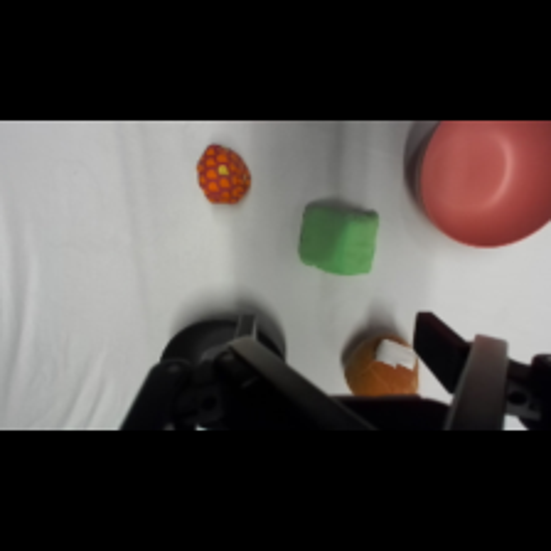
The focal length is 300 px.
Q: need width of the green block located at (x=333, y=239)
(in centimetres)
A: 9.8 centimetres.
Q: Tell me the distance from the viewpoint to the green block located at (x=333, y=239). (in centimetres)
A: 37.5 centimetres.
